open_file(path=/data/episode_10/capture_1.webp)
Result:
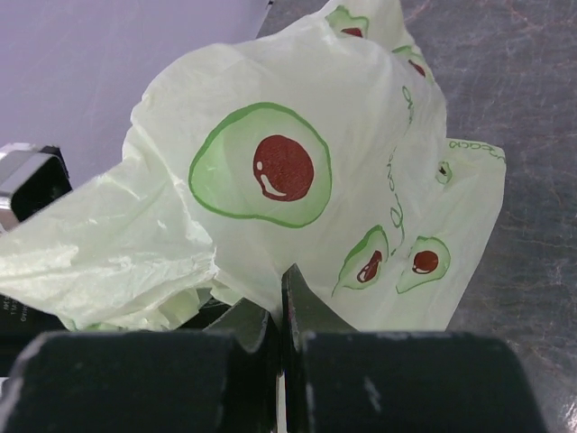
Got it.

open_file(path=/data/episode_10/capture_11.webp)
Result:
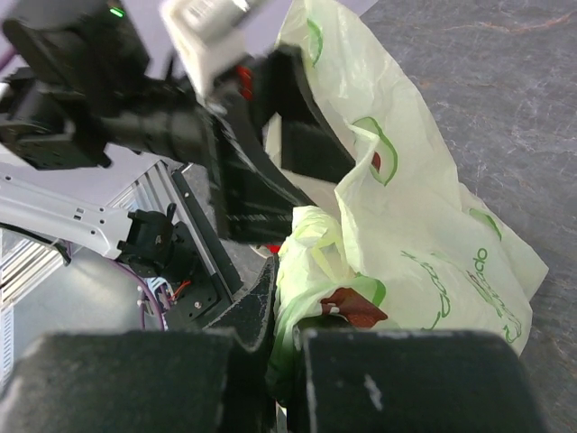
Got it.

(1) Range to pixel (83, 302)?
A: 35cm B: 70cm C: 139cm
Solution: B
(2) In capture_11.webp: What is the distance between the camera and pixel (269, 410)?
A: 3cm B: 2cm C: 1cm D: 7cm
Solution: D
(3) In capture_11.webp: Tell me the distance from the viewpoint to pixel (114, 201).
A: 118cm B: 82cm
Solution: B
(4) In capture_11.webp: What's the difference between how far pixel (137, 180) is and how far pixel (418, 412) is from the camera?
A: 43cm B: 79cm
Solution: B
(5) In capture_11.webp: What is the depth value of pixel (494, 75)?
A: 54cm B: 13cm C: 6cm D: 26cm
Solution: A
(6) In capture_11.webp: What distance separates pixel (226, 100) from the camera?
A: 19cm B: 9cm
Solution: A
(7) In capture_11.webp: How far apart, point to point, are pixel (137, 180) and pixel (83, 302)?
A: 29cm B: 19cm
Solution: A
